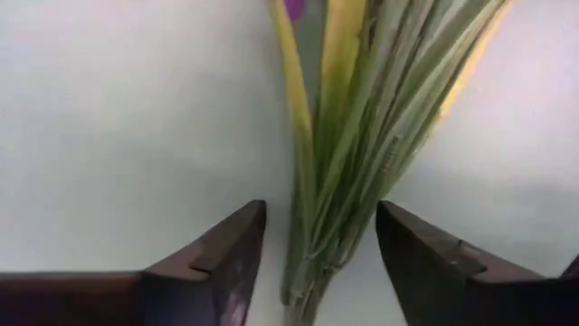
(1) How far away from the viewer does point (212, 107) sit?
Solution: The depth is 89 millimetres.
(2) How far back from the lens is point (179, 194)?
Solution: Estimated at 99 millimetres.
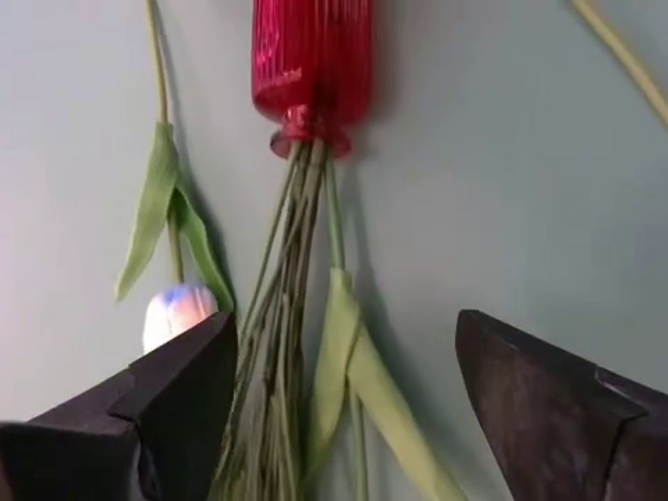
(3) How far away from the viewer does point (439, 220) sit?
Solution: The depth is 196 millimetres.
(4) How far back from the lens is point (569, 89)?
Solution: Estimated at 188 millimetres.
